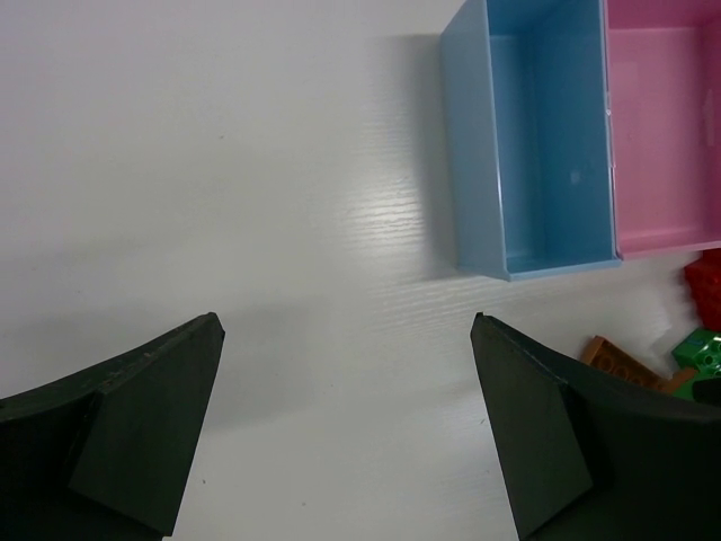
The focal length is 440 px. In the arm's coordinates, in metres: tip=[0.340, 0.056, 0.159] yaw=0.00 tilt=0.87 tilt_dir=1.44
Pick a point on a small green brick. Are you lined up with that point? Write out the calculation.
Small green brick: pixel (700, 352)
Spot straight below the gripper: (319, 296)
Gap right in the picture ~ 0.296 m
Gap up in the picture ~ -0.050 m
Picture right, in the arm's axes = (cos(yaw), sin(yaw)) = (cos(0.00), sin(0.00)) = (1.000, 0.000)
Picture up, in the arm's axes = (-sin(yaw), cos(yaw)) = (0.000, 1.000)
Move = gap right * picture right + gap up * picture up = 0.296 * (1.000, 0.000) + (-0.050) * (0.000, 1.000) = (0.296, -0.050) m
Target = tip + move = (0.340, 0.056) + (0.296, -0.050) = (0.636, 0.006) m
Length of the move = sqrt(0.296**2 + (-0.050)**2) = 0.300 m
Lined up (within 0.02 m)? 0.300 >= 0.02, so no
